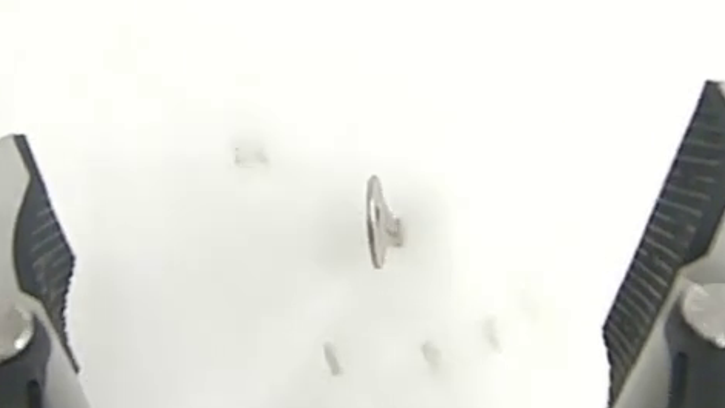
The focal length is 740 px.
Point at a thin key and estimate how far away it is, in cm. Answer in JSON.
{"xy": [377, 225], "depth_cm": 17.9}
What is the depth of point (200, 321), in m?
0.165
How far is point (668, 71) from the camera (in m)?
0.214
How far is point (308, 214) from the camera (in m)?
0.176
